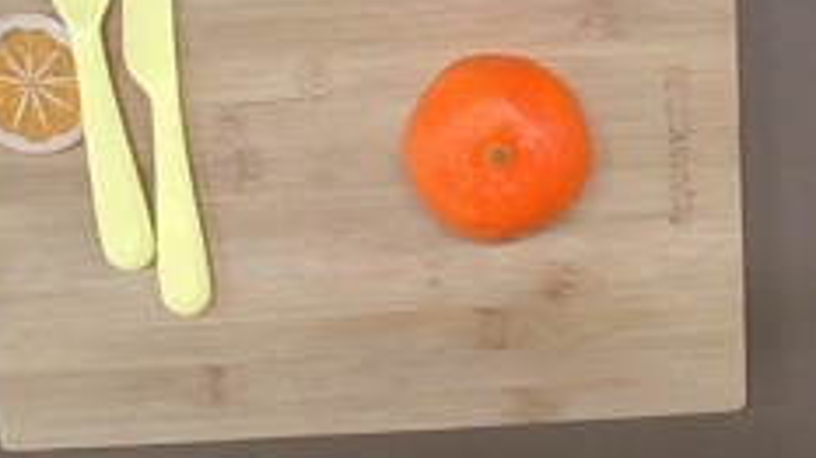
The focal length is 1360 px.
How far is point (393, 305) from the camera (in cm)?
58.9
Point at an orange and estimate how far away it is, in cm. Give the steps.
Location: (495, 131)
Opposite edges: (432, 82), (563, 213)
Apparent size = sqrt((563 - 432)^2 + (213 - 82)^2) = 185 px
Real size ≈ 7.3 cm
Distance from the camera = focal length * real size / apparent size = 1360 * 7.3 / 185 = 53.7 cm
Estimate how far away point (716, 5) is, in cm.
57.1
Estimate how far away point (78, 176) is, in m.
0.57
